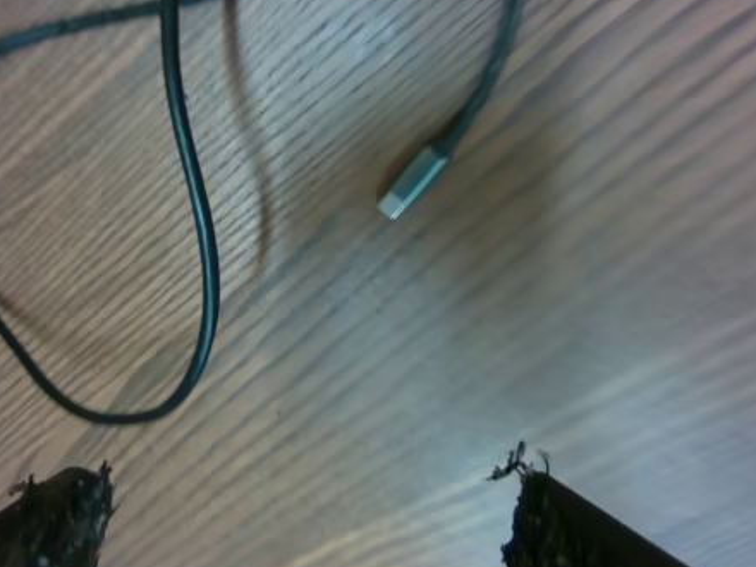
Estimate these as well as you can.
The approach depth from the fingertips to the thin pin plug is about 0.13 m.
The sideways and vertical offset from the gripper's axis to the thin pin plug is 0.04 m to the right and 0.03 m up.
